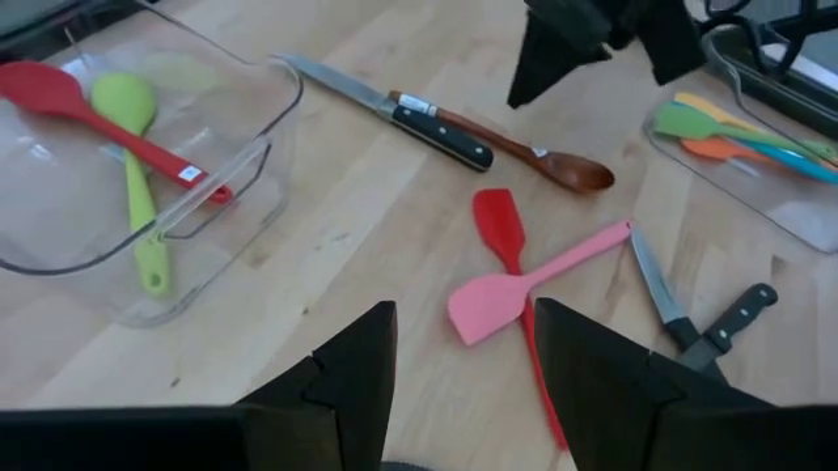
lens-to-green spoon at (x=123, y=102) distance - 12.5 in
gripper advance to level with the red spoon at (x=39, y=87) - 8.8 in
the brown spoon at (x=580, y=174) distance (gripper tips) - 12.5 in
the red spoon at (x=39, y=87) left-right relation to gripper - left
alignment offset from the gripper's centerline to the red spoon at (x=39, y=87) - left by 11.3 in / up by 2.2 in
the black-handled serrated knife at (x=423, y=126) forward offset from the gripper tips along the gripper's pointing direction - 11.3 in
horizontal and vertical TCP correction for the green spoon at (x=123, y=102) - left by 9.3 in / up by 1.8 in
